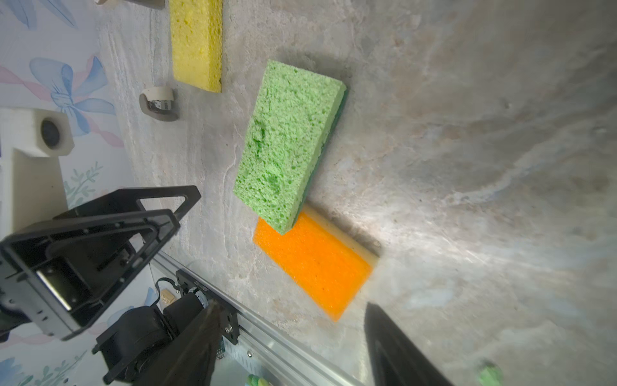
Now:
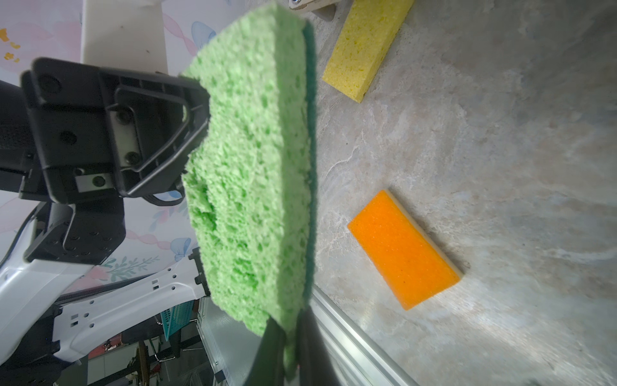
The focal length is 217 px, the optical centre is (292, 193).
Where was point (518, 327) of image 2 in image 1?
[447, 301]
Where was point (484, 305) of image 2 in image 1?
[409, 286]
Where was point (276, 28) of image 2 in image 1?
moved
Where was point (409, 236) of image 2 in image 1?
[310, 233]
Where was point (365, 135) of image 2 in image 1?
[239, 128]
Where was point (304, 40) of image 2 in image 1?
moved
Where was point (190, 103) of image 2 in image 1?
moved
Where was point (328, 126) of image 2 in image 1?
[204, 131]
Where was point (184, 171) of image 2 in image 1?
moved
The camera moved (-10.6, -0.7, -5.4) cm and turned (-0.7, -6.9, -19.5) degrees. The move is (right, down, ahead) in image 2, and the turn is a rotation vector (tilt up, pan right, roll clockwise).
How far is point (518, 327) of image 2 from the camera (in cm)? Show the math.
Same point in image 1: (447, 301)
Lens distortion: small, but non-square pixels can throw off triangulation
Estimated depth ≈ 19.3 cm
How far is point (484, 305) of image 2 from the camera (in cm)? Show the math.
Same point in image 1: (409, 286)
Lens distortion: small, but non-square pixels can throw off triangulation
Estimated depth ≈ 21.0 cm
